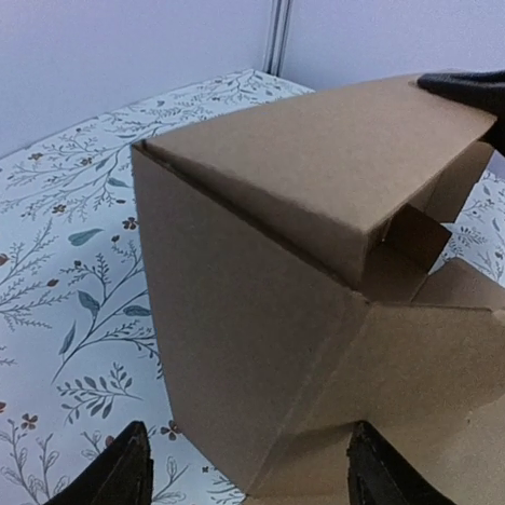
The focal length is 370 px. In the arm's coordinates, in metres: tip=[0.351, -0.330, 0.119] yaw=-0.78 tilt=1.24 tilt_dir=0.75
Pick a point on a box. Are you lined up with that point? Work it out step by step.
Box: at (294, 237)
Where the gripper would land, going straight down: (224, 499)
Gap right in the picture ≈ 0.001 m
Gap up in the picture ≈ 0.018 m
Picture right, in the arm's axes = (cos(yaw), sin(yaw)) = (cos(-0.78), sin(-0.78)) = (0.711, -0.703)
Picture up, in the arm's axes = (-sin(yaw), cos(yaw)) = (0.703, 0.711)
Move = gap right × picture right + gap up × picture up = 0.001 × (0.711, -0.703) + 0.018 × (0.703, 0.711) = (0.013, 0.012) m
New position = tip + move = (0.351, -0.330) + (0.013, 0.012) = (0.364, -0.318) m
Length of the move = √(0.013² + 0.012²) = 0.018 m
Lined up (within 0.02 m)? 0.018 < 0.02, so yes
